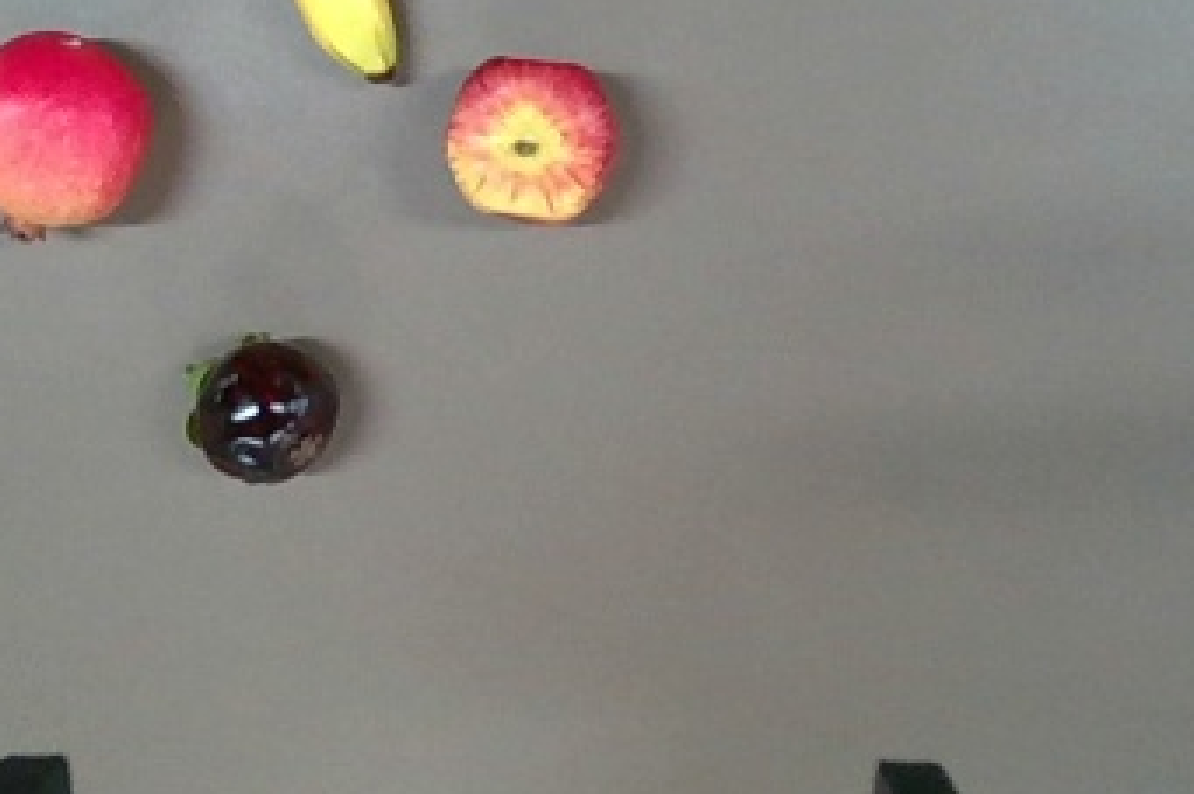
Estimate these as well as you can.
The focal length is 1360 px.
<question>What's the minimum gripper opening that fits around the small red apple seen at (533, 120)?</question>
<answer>~6.3 centimeters</answer>
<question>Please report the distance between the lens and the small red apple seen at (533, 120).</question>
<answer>~51.9 centimeters</answer>
